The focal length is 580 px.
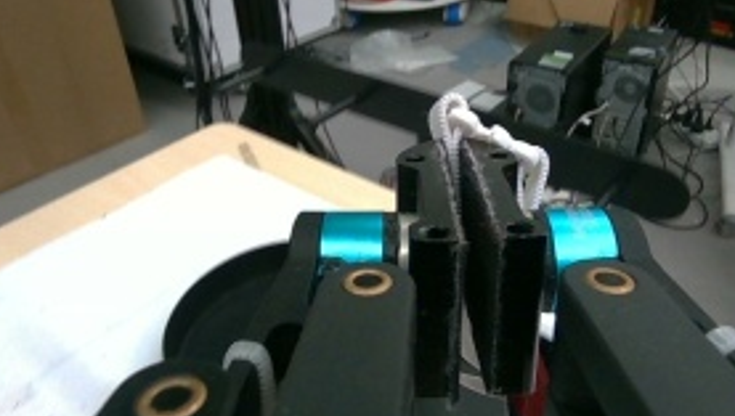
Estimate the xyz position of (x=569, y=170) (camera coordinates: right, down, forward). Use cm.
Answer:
(8.0, -1.5, 22.5)

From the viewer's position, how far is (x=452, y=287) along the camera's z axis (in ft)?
0.27

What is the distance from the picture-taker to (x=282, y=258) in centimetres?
44.6

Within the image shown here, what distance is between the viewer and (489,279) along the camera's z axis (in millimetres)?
84

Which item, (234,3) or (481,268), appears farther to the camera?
(234,3)

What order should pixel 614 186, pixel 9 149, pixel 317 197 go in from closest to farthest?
1. pixel 614 186
2. pixel 317 197
3. pixel 9 149

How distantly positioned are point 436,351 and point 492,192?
0.085 feet

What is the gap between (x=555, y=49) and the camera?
1.57 metres

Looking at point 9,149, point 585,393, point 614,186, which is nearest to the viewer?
point 585,393

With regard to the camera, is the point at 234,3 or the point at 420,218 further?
the point at 234,3

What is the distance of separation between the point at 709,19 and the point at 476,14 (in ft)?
3.52

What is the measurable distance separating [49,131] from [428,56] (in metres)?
1.47

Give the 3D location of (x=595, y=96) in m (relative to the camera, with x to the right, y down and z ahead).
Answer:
(0.656, -0.320, 1.609)

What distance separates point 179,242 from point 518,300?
45.2cm

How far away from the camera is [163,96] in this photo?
2.21 metres

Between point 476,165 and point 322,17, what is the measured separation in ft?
7.93

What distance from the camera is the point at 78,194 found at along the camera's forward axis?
1.953ft

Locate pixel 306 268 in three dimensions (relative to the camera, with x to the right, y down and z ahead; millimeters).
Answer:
(-8, 8, 81)

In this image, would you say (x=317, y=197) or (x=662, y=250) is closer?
(x=317, y=197)

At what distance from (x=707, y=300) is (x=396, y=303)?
4.719ft

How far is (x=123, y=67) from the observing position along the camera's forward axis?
1.84 meters

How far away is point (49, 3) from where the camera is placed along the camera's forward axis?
1620 millimetres

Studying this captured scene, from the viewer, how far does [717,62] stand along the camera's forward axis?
233.3 centimetres
